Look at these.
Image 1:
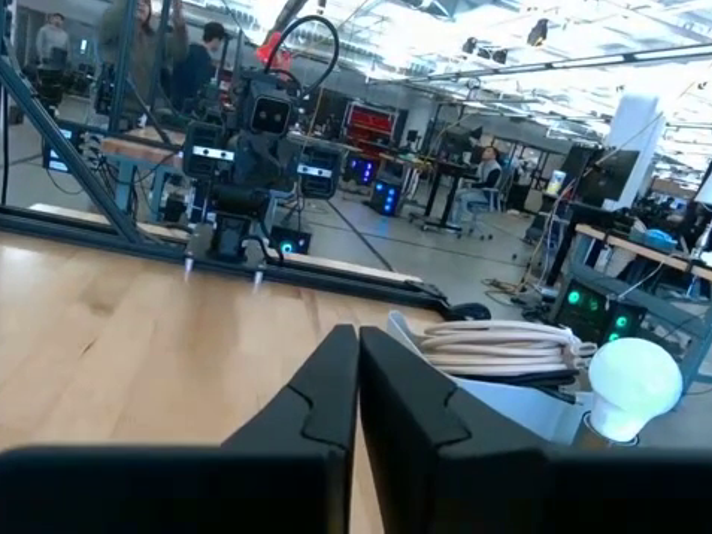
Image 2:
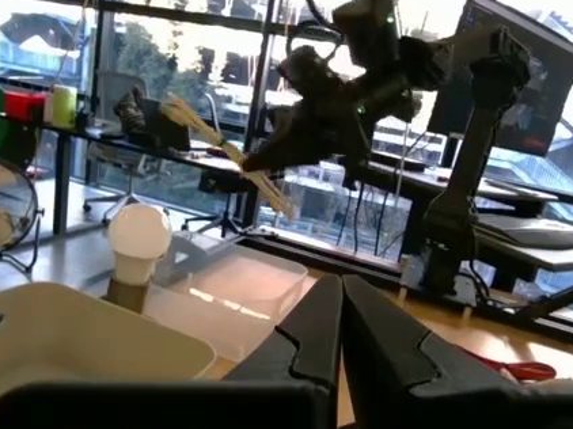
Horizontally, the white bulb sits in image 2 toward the left.
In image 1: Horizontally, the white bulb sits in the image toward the right.
